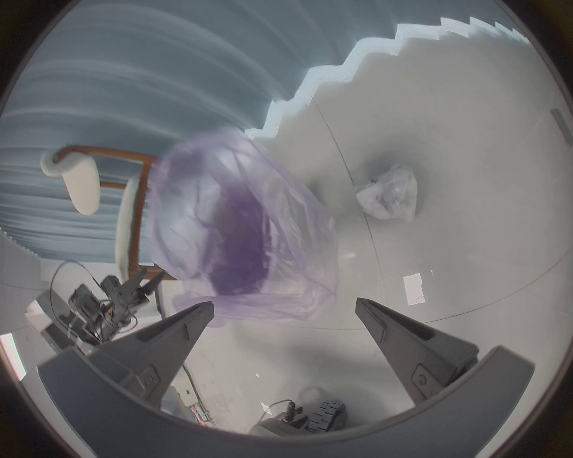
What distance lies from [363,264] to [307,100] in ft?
1.760

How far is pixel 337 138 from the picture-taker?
1.194ft

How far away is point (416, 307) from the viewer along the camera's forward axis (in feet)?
0.748

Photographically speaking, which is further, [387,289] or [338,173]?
[338,173]

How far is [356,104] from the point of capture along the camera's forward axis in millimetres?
323

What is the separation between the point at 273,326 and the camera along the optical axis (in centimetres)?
48.8

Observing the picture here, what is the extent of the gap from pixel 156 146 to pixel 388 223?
0.852m

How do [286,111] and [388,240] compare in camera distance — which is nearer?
[388,240]

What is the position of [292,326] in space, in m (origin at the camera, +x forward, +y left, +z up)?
(0.434, -0.019, -0.300)

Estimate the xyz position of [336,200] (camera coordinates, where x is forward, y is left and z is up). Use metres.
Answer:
(0.363, -0.124, 0.071)

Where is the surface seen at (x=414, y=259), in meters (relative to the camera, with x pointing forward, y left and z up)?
(0.241, -0.248, -0.057)

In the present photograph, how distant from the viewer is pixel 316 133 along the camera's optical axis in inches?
16.12

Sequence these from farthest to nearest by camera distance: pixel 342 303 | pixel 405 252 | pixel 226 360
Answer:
pixel 226 360 → pixel 342 303 → pixel 405 252

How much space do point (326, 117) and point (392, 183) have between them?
0.983 feet

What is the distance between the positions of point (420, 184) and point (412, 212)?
0.068m

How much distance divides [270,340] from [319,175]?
57.8cm

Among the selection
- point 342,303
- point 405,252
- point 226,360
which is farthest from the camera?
point 226,360

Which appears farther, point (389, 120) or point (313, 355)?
point (313, 355)

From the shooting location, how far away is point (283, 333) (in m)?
0.456

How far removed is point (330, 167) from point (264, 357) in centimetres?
71.9

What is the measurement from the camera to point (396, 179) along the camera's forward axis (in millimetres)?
233

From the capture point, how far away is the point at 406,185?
0.721 ft

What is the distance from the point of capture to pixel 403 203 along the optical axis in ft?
0.755
